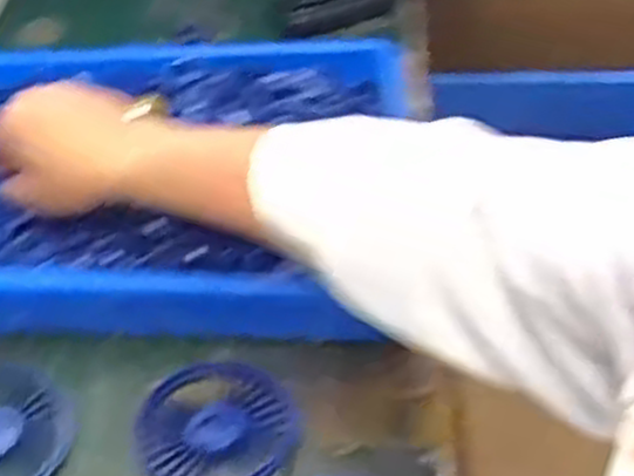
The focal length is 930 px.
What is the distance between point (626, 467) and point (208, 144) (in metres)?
0.272

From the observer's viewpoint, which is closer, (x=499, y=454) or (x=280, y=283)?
(x=280, y=283)

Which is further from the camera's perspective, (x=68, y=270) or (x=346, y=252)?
(x=68, y=270)

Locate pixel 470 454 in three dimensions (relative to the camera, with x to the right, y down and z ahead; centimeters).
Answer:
(11.5, 16.7, 77.8)

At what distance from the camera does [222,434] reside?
0.528 metres

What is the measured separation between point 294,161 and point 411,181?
0.058 m

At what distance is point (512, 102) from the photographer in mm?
1025

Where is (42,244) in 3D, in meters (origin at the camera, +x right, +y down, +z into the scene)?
(-0.173, 0.005, 0.573)

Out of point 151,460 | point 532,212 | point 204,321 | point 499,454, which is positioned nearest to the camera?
point 532,212

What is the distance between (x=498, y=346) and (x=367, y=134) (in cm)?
12.4

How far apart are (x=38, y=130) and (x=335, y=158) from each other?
0.197 metres

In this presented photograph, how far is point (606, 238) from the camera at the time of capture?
37.3 centimetres

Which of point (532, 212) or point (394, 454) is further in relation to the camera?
point (394, 454)

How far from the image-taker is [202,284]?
541mm

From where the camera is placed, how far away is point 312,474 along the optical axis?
51.5 cm

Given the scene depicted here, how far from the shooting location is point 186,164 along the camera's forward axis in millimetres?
515

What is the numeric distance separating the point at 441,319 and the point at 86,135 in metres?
0.233

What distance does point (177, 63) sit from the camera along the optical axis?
679 mm

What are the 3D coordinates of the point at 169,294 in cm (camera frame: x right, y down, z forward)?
(-8.7, 3.4, 54.5)

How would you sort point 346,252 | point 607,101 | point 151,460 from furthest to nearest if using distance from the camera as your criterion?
point 607,101, point 151,460, point 346,252

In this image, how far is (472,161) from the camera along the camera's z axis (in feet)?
1.481

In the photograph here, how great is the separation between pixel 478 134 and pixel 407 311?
0.093m

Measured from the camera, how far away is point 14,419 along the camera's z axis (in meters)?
0.527
